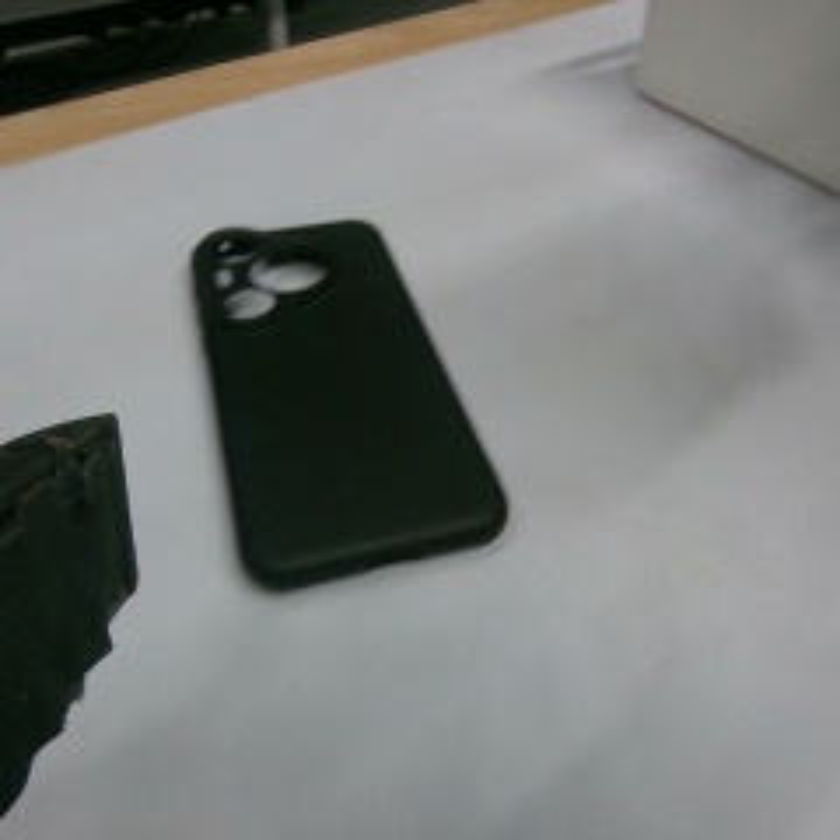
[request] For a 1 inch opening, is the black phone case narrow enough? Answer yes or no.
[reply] No
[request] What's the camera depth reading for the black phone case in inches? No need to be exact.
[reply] 9 inches
